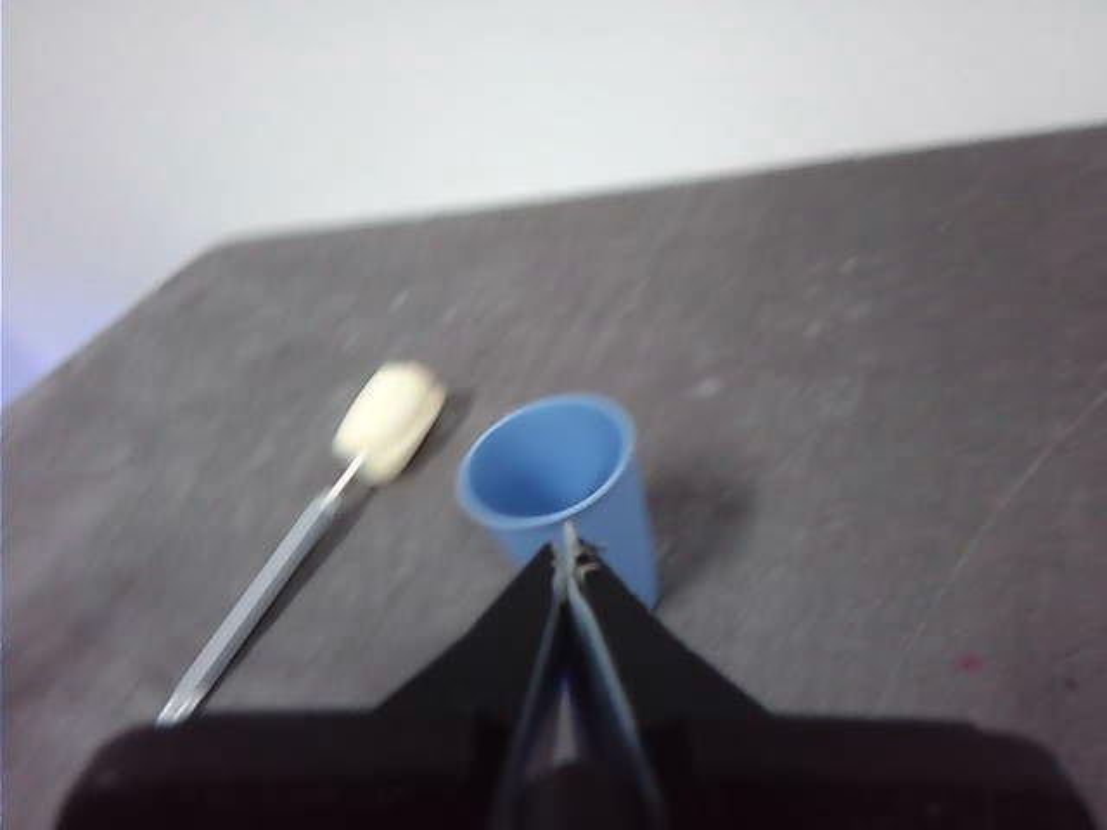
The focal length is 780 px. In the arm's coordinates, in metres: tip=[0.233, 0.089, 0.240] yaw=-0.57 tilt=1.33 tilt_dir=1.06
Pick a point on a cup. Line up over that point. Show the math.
Cup: pixel (557, 476)
Where the gripper would land: below the picture
Error right in the picture ~ -0.042 m
Error up in the picture ~ 0.215 m
Picture right, in the arm's axes = (cos(yaw), sin(yaw)) = (cos(-0.57), sin(-0.57)) = (0.842, -0.540)
Picture up, in the arm's axes = (-sin(yaw), cos(yaw)) = (0.540, 0.842)
Move = error right * picture right + error up * picture up = -0.042 * (0.842, -0.540) + 0.215 * (0.540, 0.842) = (0.081, 0.204) m
New position = tip + move = (0.233, 0.089) + (0.081, 0.204) = (0.314, 0.293) m
Length of the move = sqrt(0.081**2 + 0.204**2) = 0.219 m
Lined up before moving (within 0.02 m)? 0.219 >= 0.02, so no
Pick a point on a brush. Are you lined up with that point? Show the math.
Brush: pixel (313, 528)
Where the gripper would land: below the picture
Error right in the picture ~ -0.222 m
Error up in the picture ~ 0.281 m
Picture right, in the arm's axes = (cos(yaw), sin(yaw)) = (cos(-0.57), sin(-0.57)) = (0.842, -0.540)
Picture up, in the arm's axes = (-sin(yaw), cos(yaw)) = (0.540, 0.842)
Move = error right * picture right + error up * picture up = -0.222 * (0.842, -0.540) + 0.281 * (0.540, 0.842) = (-0.035, 0.356) m
New position = tip + move = (0.233, 0.089) + (-0.035, 0.356) = (0.198, 0.445) m
Length of the move = sqrt((-0.035)**2 + 0.356**2) = 0.358 m
Lined up (within 0.02 m)? 0.358 >= 0.02, so no
